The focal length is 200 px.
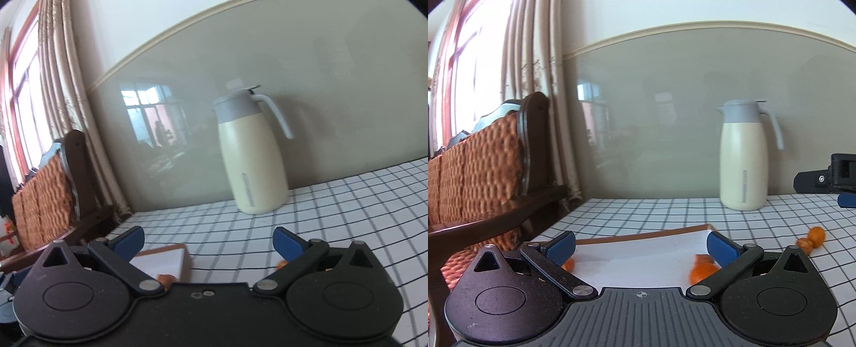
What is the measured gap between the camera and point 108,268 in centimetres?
6.4

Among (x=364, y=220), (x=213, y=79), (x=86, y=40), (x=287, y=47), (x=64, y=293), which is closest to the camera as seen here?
(x=64, y=293)

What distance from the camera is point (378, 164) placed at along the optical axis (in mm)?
402

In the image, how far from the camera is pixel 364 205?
0.30 metres

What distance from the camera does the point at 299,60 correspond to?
40.1cm

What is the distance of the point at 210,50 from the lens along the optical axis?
18.52 inches

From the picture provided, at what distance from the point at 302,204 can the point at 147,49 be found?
0.64m

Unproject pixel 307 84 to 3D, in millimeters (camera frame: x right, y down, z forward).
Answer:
(247, -245, 418)

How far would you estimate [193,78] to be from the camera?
0.52 m

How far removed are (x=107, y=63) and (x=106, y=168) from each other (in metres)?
0.42

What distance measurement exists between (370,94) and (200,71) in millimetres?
476

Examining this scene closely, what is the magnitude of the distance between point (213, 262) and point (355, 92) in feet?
1.73

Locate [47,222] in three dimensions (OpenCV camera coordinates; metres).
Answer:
(-0.791, 0.204, 0.724)

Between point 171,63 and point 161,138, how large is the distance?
9.65 inches

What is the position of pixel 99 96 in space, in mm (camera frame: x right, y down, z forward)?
(-438, -339, 656)

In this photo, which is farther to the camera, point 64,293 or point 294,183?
point 294,183

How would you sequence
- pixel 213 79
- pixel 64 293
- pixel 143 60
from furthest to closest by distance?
1. pixel 143 60
2. pixel 213 79
3. pixel 64 293

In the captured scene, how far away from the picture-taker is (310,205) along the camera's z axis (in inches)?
15.24

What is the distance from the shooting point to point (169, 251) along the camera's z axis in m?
0.34

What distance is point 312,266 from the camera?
6.8cm

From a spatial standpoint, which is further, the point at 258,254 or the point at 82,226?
the point at 82,226

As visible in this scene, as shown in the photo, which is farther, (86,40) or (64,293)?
(86,40)

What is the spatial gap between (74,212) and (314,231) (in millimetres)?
751
